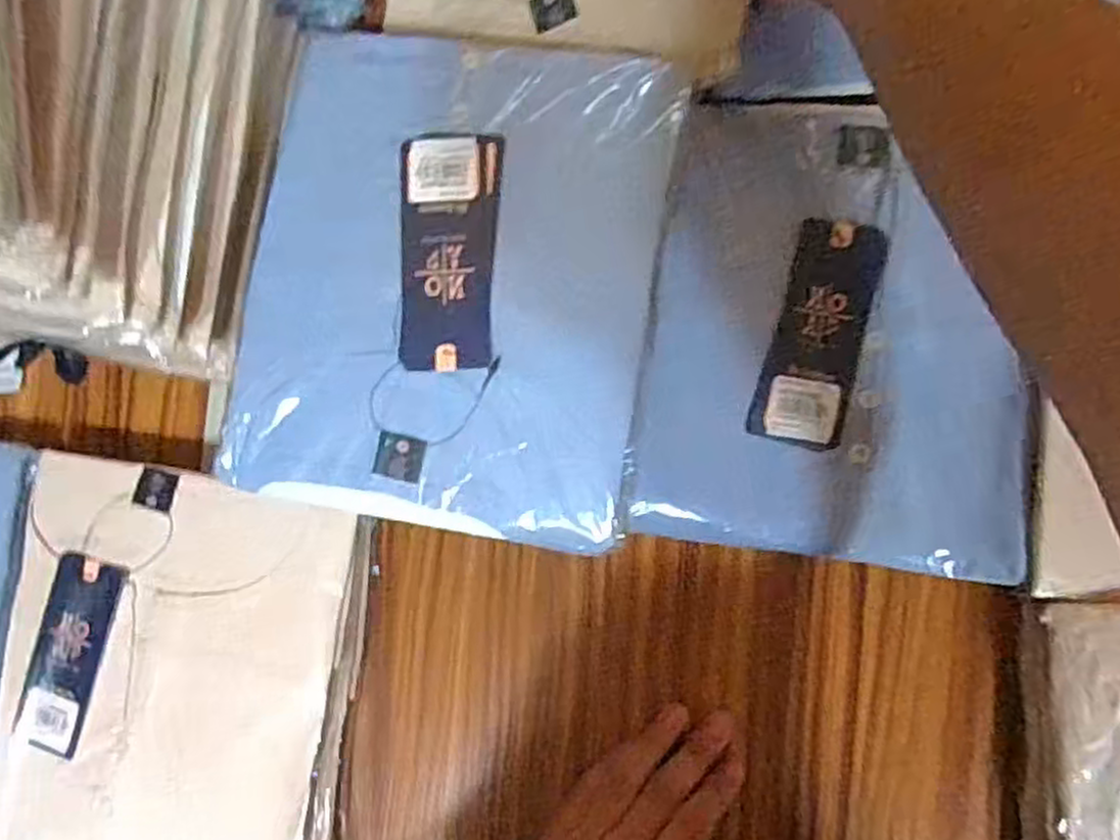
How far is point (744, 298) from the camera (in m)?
0.406
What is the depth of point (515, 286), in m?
0.375
